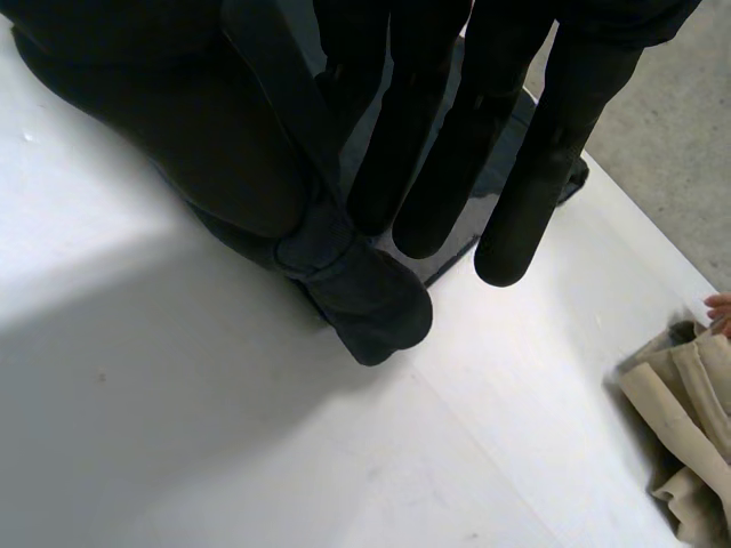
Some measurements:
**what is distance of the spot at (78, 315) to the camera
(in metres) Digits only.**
0.133

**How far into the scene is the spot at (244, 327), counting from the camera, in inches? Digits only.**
6.2

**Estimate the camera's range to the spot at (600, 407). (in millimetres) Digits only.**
238

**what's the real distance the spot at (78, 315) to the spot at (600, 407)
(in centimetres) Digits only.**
24.4

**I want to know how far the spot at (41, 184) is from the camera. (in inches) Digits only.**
5.6

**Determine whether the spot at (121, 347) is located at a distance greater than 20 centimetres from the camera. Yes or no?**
no

